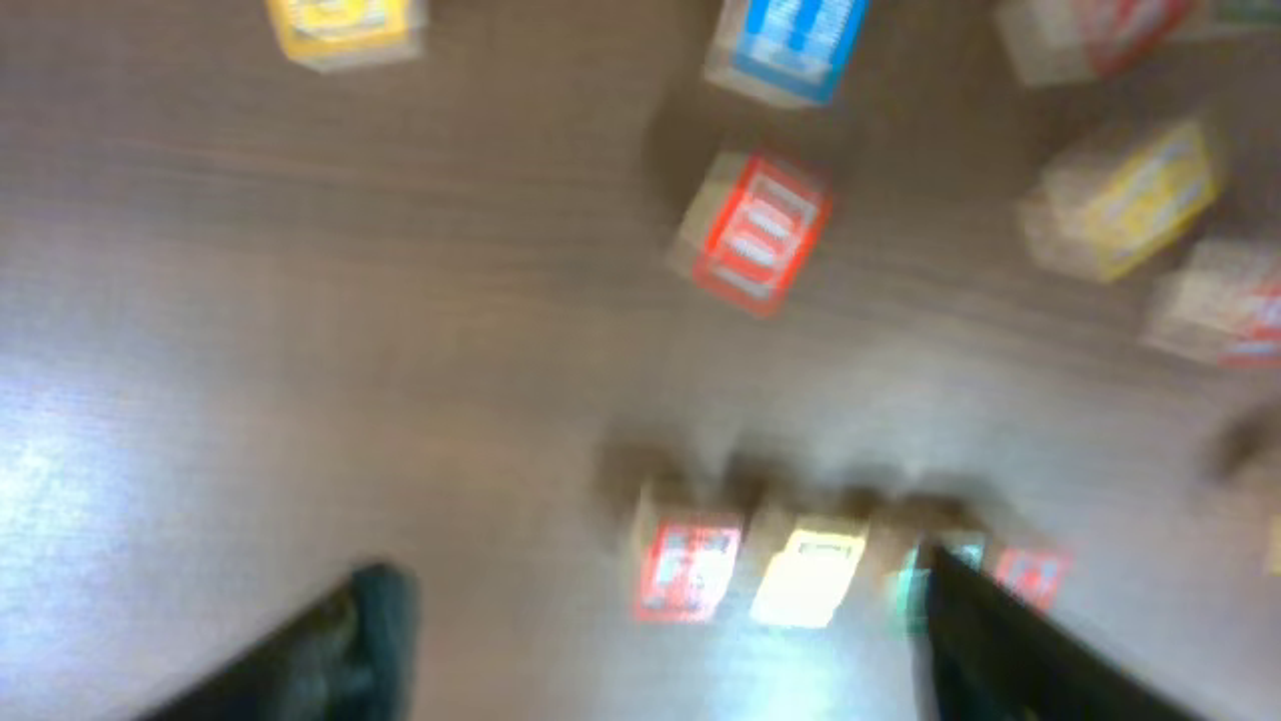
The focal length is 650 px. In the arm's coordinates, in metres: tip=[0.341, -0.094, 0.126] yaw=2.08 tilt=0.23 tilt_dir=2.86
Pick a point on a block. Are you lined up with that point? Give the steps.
Block: pixel (785, 39)
Spot straight below the gripper: (573, 344)
Offset right in the picture ≈ 0.057 m
Offset up in the picture ≈ 0.093 m
Picture right, in the arm's axes = (cos(yaw), sin(yaw)) = (cos(2.08), sin(2.08)) = (-0.487, 0.873)
Picture up, in the arm's axes = (-sin(yaw), cos(yaw)) = (-0.873, -0.487)
Move = offset right × picture right + offset up × picture up = 0.057 × (-0.487, 0.873) + 0.093 × (-0.873, -0.487) = (-0.109, 0.004) m
Target = tip + move = (0.341, -0.094) + (-0.109, 0.004) = (0.232, -0.090) m
Distance to move = √((-0.109)² + 0.004²) = 0.109 m
Lined up (within 0.02 m)? 0.109 ≥ 0.02, so no
